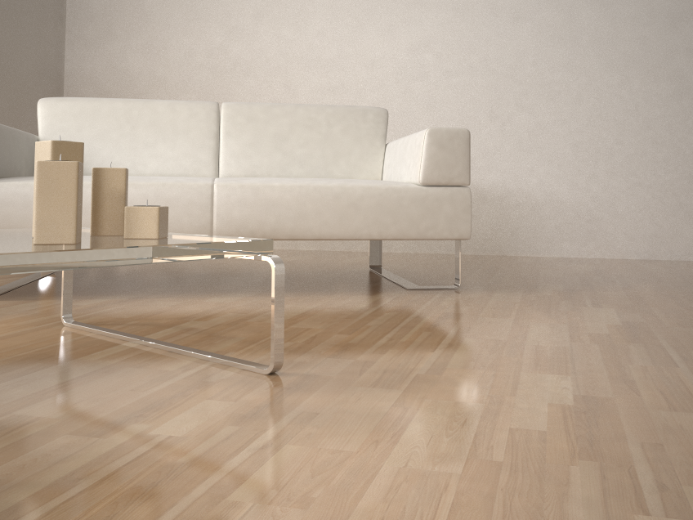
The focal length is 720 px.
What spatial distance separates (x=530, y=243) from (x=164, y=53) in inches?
106

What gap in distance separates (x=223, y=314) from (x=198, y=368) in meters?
0.64

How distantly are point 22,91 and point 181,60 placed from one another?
1029mm

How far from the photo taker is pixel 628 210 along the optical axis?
13.1 ft

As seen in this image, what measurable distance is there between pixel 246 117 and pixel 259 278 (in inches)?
26.6

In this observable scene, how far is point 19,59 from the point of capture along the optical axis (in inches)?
178

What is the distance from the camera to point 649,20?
3.86 m

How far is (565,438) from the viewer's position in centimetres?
103

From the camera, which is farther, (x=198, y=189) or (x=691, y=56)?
(x=691, y=56)

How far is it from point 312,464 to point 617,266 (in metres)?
3.01

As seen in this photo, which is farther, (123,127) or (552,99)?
(552,99)

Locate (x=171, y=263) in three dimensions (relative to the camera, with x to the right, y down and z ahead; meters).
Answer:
(-0.86, 0.01, 3.58)

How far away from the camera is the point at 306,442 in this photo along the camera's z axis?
3.31 feet

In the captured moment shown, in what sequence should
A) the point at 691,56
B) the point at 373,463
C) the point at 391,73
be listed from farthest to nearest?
the point at 391,73 → the point at 691,56 → the point at 373,463

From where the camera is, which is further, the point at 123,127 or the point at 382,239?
the point at 123,127

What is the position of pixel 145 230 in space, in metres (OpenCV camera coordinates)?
(-0.38, -0.06, 1.35)

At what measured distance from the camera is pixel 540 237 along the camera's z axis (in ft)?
13.6

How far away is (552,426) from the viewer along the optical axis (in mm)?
1080

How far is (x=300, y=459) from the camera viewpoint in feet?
3.10

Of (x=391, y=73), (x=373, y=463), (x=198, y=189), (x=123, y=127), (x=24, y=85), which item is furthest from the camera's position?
(x=24, y=85)

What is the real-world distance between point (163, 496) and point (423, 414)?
437mm

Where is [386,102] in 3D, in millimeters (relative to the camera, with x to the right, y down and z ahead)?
(249, -964, 4317)

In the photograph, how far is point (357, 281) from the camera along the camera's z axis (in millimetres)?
2863
